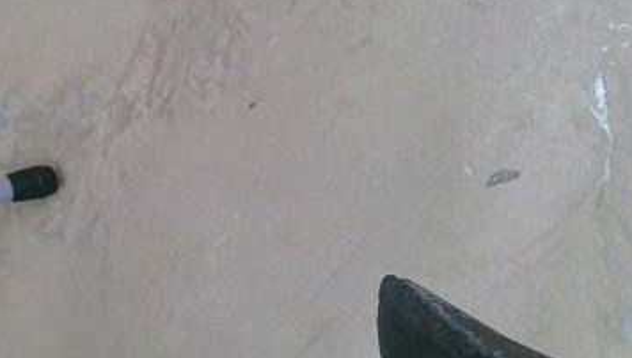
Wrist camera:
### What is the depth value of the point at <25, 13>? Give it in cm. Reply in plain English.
The camera is 43.9 centimeters from the point at <25, 13>.

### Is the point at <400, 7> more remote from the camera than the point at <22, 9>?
no

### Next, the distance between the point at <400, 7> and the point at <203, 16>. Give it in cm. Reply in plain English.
That's roughly 10.4 centimeters.

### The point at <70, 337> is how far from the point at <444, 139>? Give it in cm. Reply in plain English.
Around 23.2 centimeters, point to point.

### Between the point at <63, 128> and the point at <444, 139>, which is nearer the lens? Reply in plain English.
That would be the point at <444, 139>.

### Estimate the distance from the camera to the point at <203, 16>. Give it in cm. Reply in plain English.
40.5 centimeters, roughly.

